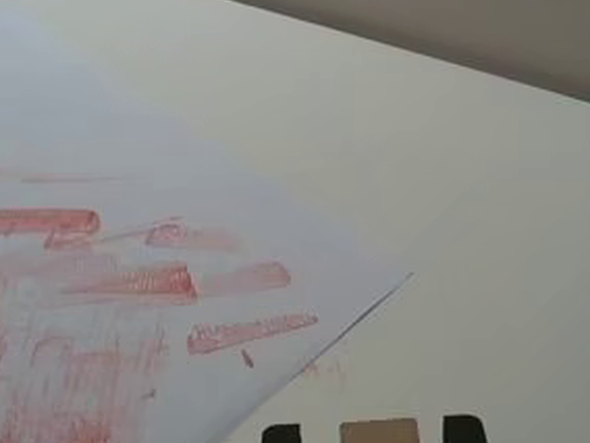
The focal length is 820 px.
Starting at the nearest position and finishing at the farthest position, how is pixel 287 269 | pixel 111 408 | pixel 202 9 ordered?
1. pixel 111 408
2. pixel 287 269
3. pixel 202 9

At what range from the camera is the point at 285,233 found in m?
0.30

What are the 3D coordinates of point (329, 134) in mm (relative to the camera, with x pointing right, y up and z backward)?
(15, 37, -345)

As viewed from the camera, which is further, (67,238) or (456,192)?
(456,192)

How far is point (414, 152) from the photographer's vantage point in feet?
1.11

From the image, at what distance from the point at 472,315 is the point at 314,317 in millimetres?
54

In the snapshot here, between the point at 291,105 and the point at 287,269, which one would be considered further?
the point at 291,105

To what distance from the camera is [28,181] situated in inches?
12.49

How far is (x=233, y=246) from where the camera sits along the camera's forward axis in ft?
0.97

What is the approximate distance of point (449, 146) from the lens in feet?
1.12

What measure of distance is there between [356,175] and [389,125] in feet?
0.12

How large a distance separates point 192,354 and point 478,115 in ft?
0.57

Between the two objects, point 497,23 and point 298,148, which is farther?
point 497,23

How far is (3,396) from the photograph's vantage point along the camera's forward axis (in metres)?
0.24

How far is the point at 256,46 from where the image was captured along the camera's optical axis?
393mm

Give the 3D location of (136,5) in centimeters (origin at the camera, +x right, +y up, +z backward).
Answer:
(-7.9, 10.8, -41.7)

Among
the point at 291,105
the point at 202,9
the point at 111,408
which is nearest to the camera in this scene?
the point at 111,408

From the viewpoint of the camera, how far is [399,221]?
0.31 metres

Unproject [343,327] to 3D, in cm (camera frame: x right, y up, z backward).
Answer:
(1.6, -3.5, -26.8)

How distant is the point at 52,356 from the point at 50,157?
0.332 ft

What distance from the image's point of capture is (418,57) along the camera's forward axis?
1.275 feet

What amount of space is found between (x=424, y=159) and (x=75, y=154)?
0.14 metres

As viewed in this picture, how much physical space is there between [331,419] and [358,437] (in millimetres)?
83
